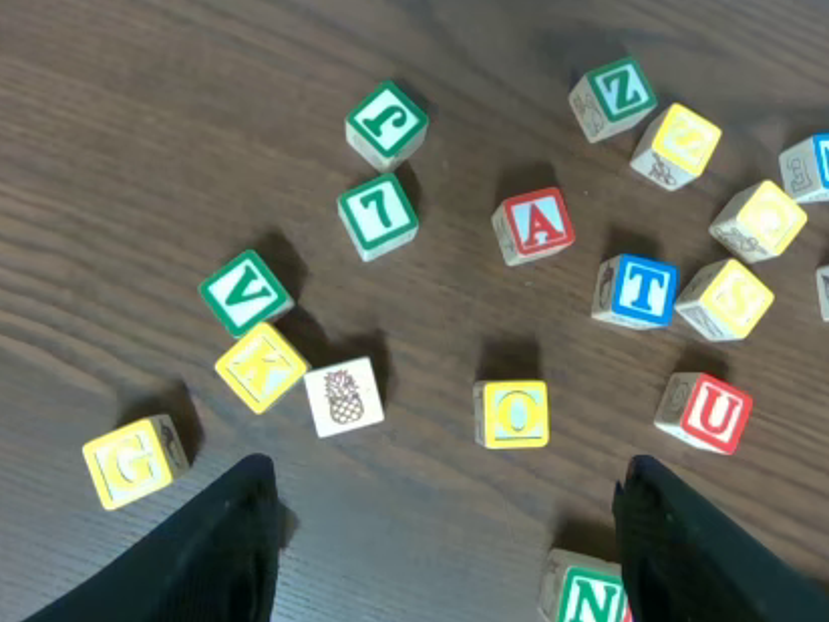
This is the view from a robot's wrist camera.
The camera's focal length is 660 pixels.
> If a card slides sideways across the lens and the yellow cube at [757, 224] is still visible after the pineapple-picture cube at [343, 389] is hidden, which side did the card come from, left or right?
left
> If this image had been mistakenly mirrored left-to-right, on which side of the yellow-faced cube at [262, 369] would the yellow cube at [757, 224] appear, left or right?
left
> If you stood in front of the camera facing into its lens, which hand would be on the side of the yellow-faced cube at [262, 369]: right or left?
right
